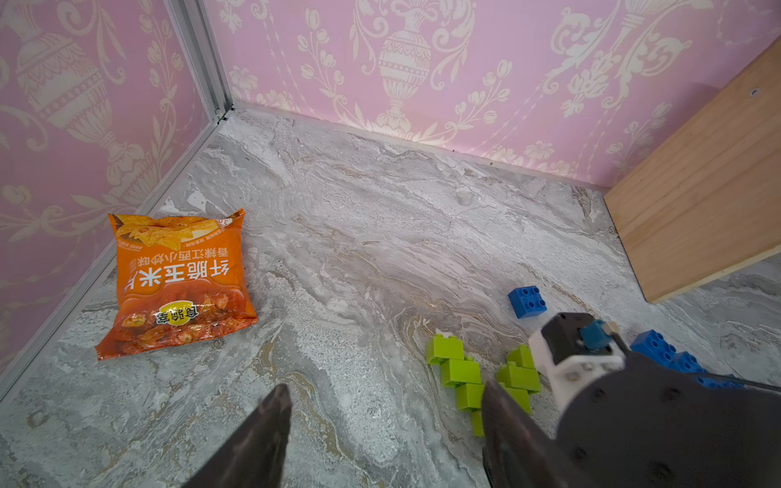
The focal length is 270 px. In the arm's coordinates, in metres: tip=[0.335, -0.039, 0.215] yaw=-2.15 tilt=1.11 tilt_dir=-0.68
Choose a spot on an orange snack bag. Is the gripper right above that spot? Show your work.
Orange snack bag: at (177, 279)
Spot straight below the gripper: (347, 430)
Error right in the image ~ -0.173 m
Error up in the image ~ 0.111 m
Image right, in the arm's axes = (cos(yaw), sin(yaw)) = (cos(-2.15), sin(-2.15)) = (-0.547, -0.837)
Image up, in the arm's axes = (-sin(yaw), cos(yaw)) = (0.837, -0.547)
Move = error right * image right + error up * image up = -0.173 * (-0.547, -0.837) + 0.111 * (0.837, -0.547) = (0.188, 0.084) m
New position = tip + move = (0.335, -0.039) + (0.188, 0.084) = (0.523, 0.045) m
Distance to move = sqrt(0.188**2 + 0.084**2) = 0.206 m
Lined up (within 0.02 m)? 0.206 >= 0.02, so no
